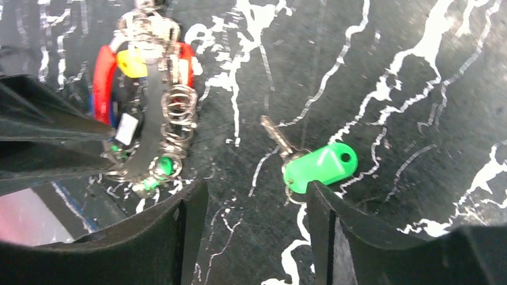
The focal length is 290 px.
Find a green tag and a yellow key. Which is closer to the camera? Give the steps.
Green tag: at (328, 165), depth ≈ 17.7 cm
Yellow key: at (132, 66), depth ≈ 23.5 cm
Depths: 17.7 < 23.5
Answer: green tag
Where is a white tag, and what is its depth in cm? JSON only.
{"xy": [128, 122], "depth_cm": 26.4}
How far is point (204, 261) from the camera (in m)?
0.265
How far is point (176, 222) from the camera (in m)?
0.099
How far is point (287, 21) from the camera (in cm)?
17.4
